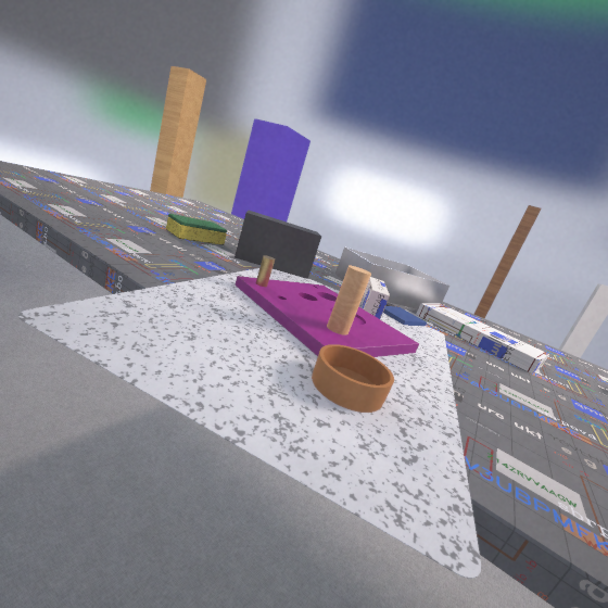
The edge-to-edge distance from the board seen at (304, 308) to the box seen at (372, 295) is 0.4 inches.
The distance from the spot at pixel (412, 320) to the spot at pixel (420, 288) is 5.4 inches.
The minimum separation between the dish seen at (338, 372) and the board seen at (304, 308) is 0.3 inches.
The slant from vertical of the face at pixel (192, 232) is 1 deg.
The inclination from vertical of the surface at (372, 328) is 90 deg.
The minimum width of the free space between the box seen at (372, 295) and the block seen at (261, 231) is 3.9 inches.
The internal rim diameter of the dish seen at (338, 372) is 2.2 inches.
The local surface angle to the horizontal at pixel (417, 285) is 90 deg.
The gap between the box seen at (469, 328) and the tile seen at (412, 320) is 1.4 inches.
